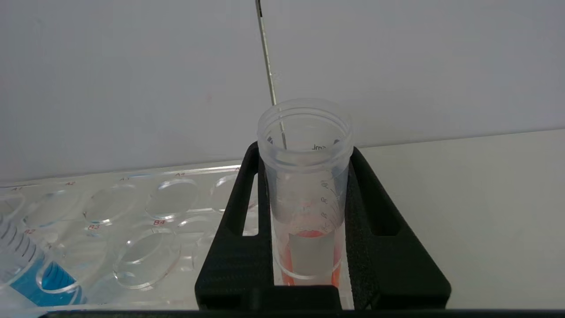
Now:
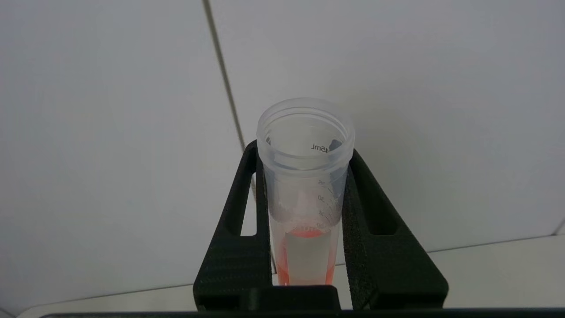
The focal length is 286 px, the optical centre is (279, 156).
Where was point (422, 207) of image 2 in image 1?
[510, 33]
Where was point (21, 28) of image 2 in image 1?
out of view
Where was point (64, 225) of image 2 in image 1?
out of view
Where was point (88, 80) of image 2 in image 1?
out of view
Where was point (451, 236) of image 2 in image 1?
[543, 106]
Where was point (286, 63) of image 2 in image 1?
out of view
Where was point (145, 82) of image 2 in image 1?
out of view
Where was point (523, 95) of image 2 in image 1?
out of view
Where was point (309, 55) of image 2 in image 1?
out of view
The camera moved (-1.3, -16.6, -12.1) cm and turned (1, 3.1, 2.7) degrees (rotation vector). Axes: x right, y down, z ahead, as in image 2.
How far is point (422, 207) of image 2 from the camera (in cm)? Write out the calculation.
Match in image 1: (510, 33)
Lens distortion: small
Corrected for the turn = (510, 33) rotated by (-1, -3.1, -2.7) degrees = (478, 34)
Parallax in y = 34 − 207 = -173 px
Pixels from centre = 34 − 156 = -122 px
Depth = (focal length × move down − pixels from centre × move ahead) / parallax = (286 × (-16.6) − (-122) × (-12.1)) / (-173) = (-4747.6 − 1476.2) / (-173) = -6223.8 / (-173) = 36.0 cm
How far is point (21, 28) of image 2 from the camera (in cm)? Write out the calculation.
Match in image 1: out of view, so can't triangulate
Depth ≈ 23.1 cm
